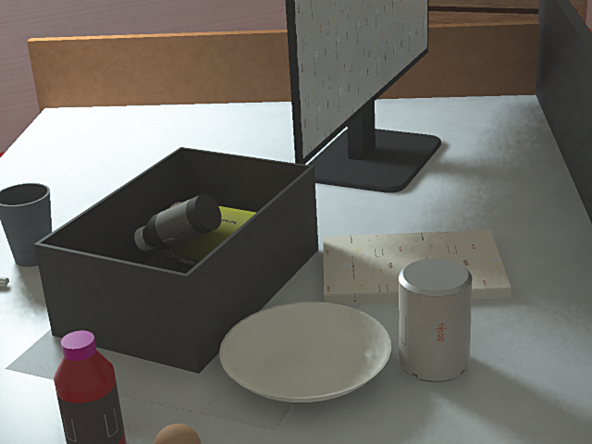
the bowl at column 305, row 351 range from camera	106 centimetres
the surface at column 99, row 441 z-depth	90 centimetres
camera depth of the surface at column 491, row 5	243 centimetres
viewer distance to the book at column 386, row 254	122 centimetres
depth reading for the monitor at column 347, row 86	138 centimetres
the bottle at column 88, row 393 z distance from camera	88 centimetres
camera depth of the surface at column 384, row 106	175 centimetres
